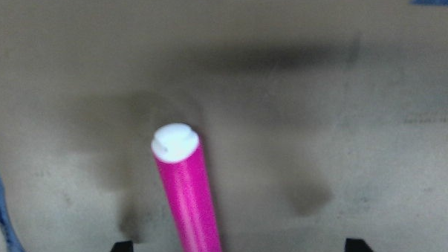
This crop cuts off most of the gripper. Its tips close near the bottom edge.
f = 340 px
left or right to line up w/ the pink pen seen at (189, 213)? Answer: Left.
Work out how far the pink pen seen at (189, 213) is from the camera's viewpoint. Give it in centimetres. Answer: Roughly 12.0 cm.
